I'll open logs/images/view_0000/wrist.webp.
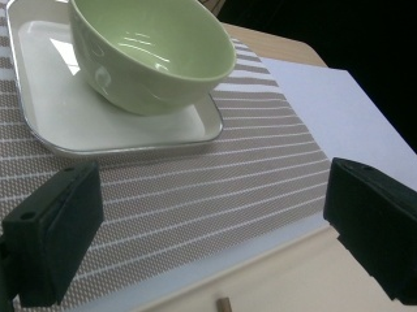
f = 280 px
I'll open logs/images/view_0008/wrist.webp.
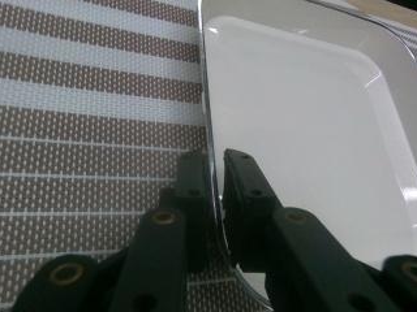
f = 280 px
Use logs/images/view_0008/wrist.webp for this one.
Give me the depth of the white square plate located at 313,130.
about 15.1 cm
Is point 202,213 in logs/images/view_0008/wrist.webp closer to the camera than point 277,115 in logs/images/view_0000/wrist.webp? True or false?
true
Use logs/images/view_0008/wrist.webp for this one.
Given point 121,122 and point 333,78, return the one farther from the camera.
point 333,78
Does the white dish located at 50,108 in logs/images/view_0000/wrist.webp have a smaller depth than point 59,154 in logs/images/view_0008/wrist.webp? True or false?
false
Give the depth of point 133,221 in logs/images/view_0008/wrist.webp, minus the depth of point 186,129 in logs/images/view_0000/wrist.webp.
-14.1 cm
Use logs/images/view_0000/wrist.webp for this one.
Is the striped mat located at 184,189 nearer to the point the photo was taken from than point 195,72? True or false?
true
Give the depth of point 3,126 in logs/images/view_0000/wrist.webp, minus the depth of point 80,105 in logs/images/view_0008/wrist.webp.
5.8 cm
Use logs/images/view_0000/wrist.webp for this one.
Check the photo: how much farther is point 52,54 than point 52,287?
about 14.9 cm
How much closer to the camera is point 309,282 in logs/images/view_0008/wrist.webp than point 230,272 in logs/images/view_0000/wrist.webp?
12.8 cm
